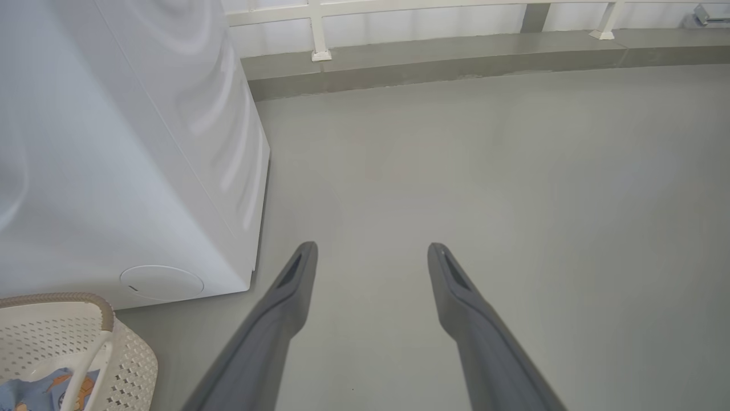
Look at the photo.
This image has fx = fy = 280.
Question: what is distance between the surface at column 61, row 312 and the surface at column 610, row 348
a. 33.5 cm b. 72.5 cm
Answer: b

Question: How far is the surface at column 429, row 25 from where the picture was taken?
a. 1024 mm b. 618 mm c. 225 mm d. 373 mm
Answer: a

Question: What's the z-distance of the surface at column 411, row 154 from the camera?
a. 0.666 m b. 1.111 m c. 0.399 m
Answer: a

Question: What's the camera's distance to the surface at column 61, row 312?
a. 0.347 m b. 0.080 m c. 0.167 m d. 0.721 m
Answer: a

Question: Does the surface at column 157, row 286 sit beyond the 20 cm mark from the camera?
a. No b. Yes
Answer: b

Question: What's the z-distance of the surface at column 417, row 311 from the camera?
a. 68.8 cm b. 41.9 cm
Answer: b

